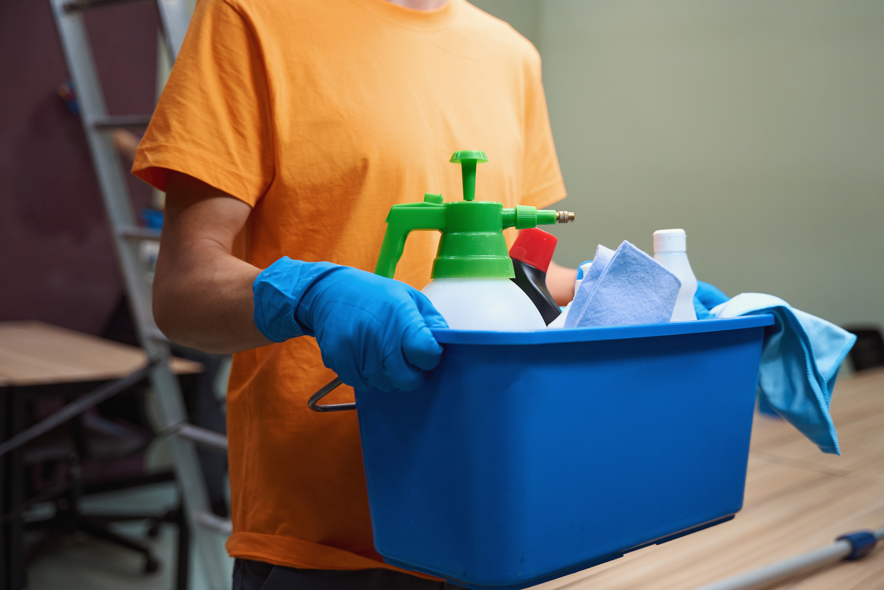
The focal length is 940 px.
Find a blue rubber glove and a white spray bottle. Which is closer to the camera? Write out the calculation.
Blue rubber glove: pixel (351, 322), depth ~ 86.9 cm
White spray bottle: pixel (679, 268), depth ~ 107.2 cm
Compare the depths: 86.9 < 107.2
Closer to the camera: blue rubber glove
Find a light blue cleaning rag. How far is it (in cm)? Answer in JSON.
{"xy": [796, 363], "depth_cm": 107.0}
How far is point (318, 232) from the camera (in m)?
1.219
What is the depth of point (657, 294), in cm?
96.1
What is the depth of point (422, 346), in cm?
82.5
